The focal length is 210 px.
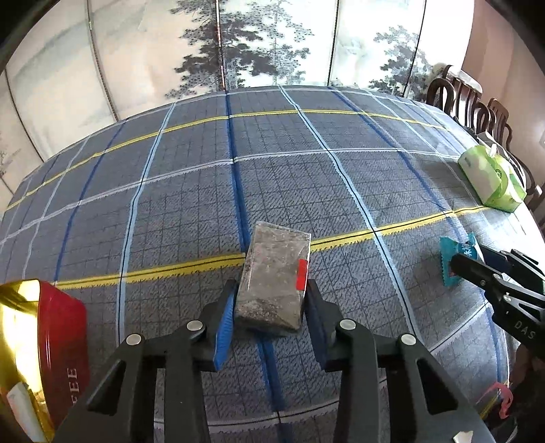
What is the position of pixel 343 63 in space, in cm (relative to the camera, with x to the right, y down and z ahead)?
(33.6, -78.4, 69.9)

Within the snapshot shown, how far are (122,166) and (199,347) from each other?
25.0 centimetres

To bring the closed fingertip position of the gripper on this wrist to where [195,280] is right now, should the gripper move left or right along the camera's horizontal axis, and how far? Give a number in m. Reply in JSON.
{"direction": "left", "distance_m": 0.052}

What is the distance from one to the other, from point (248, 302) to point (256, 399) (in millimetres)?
62

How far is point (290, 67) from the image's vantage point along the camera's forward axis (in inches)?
26.73

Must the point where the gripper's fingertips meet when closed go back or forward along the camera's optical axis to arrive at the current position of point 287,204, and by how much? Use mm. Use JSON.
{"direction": "forward", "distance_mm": 41}

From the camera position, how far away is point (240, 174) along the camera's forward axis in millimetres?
190

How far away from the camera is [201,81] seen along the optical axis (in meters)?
0.62

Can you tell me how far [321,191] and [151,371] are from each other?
0.579 feet

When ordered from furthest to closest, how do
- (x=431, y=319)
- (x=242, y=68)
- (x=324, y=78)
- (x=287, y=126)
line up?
(x=324, y=78) > (x=242, y=68) > (x=287, y=126) > (x=431, y=319)

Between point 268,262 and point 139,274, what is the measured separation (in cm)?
10.2

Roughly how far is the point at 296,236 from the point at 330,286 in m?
0.04

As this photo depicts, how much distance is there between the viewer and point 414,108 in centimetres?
35.9

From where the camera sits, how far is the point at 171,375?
49mm

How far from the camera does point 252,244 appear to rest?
0.12 meters

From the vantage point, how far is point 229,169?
0.642ft

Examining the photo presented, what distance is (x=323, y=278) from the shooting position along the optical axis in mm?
137

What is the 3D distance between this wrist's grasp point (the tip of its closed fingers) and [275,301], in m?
0.03

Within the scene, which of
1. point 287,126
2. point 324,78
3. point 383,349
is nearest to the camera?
point 383,349

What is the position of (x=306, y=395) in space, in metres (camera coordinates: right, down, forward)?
(0.020, 0.095, 0.094)

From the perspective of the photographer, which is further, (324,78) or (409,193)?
(324,78)

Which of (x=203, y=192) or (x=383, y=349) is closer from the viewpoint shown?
(x=383, y=349)

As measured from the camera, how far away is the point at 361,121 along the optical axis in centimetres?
26.8

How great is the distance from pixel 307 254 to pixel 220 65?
2.667ft

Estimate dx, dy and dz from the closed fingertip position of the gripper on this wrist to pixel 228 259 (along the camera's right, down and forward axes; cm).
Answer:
(-3.0, -1.6, 1.3)

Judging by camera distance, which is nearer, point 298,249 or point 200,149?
point 298,249

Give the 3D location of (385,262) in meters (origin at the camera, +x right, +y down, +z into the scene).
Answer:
(0.087, 0.023, 0.143)
